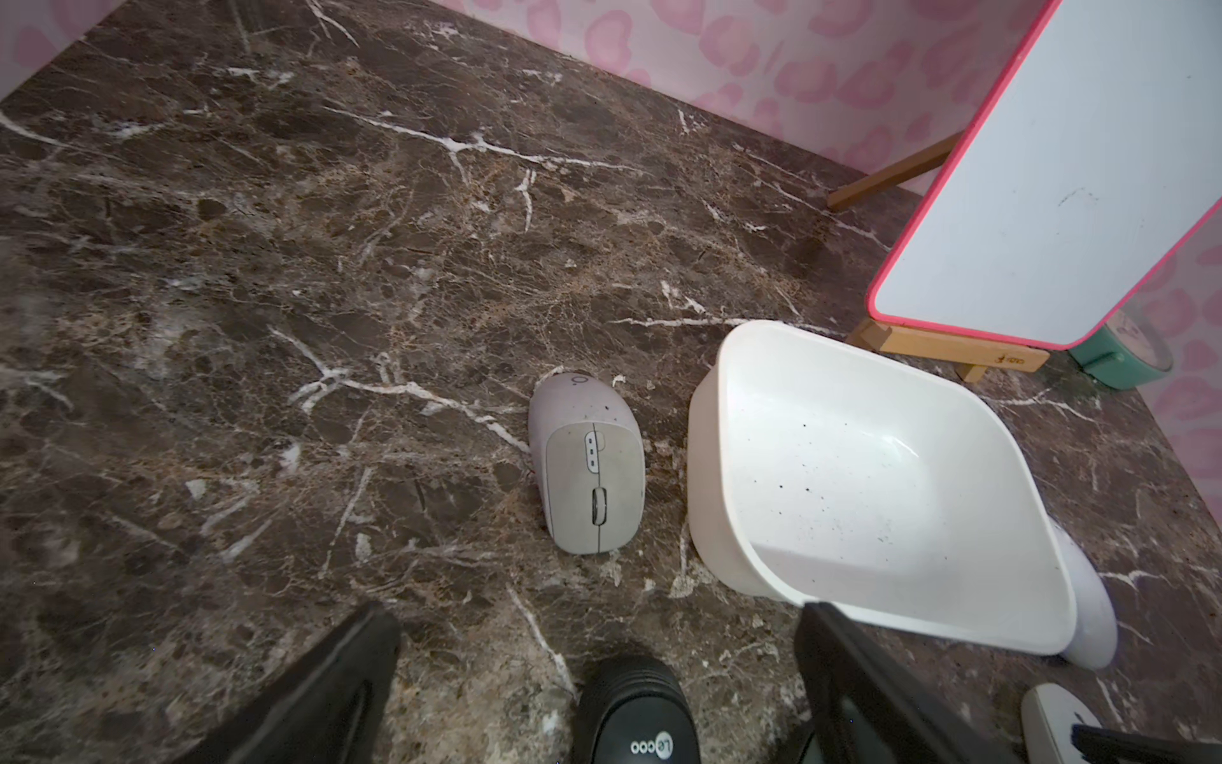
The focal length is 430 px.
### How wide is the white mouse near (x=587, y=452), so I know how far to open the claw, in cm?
6.2 cm

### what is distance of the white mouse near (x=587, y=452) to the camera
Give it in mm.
236 mm

